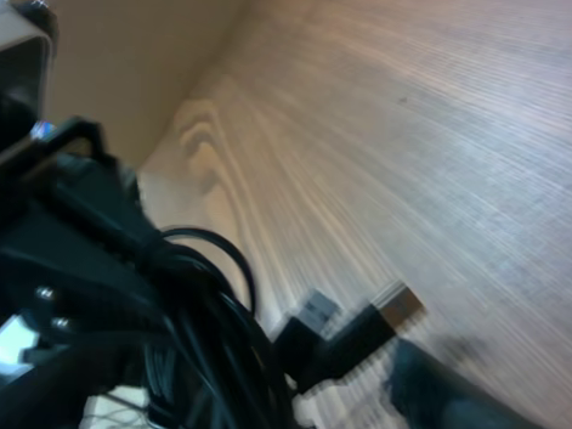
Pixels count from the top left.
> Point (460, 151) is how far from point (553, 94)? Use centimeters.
6.4 cm
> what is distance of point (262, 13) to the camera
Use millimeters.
I'd estimate 678 mm.
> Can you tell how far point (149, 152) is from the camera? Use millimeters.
It's about 843 mm away.
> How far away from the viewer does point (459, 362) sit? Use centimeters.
Approximately 25.2 cm.
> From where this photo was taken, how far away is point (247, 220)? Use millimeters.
Its depth is about 477 mm.
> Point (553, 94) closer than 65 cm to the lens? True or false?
True
